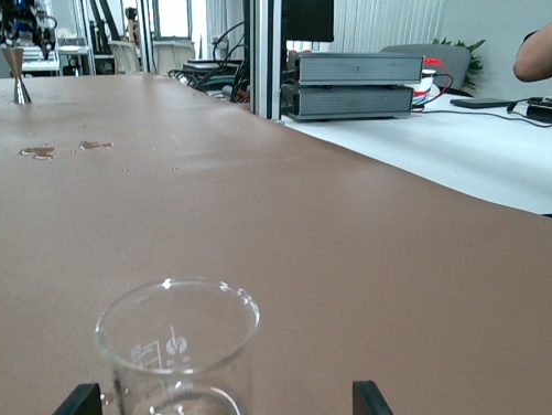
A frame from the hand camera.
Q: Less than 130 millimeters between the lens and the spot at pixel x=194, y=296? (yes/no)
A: no
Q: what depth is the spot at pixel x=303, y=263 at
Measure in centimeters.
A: 28.8 centimeters
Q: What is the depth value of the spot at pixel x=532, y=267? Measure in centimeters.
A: 28.8 centimeters
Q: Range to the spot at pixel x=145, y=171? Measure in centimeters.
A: 47.7 centimeters
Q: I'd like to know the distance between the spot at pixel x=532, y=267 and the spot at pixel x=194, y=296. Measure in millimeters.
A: 223 millimeters
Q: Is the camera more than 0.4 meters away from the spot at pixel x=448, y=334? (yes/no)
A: no
